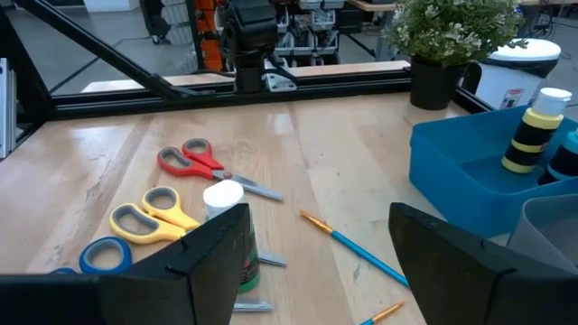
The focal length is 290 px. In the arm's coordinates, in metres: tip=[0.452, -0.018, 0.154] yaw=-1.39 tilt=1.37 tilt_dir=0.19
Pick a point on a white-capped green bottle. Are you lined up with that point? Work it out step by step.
White-capped green bottle: at (222, 195)
Going straight down, the gripper lands: below the picture
Offset right in the picture ≈ -0.058 m
Offset up in the picture ≈ 0.071 m
Picture right, in the arm's axes = (cos(yaw), sin(yaw)) = (cos(-1.39), sin(-1.39)) = (0.180, -0.984)
Picture up, in the arm's axes = (-sin(yaw), cos(yaw)) = (0.984, 0.180)
Move = offset right × picture right + offset up × picture up = -0.058 × (0.180, -0.984) + 0.071 × (0.984, 0.180) = (0.059, 0.070) m
Goal = tip + move = (0.452, -0.018) + (0.059, 0.070) = (0.511, 0.052) m
Length of the move = √(0.059² + 0.070²) = 0.092 m
Lined up (within 0.02 m)? 0.092 ≥ 0.02, so no
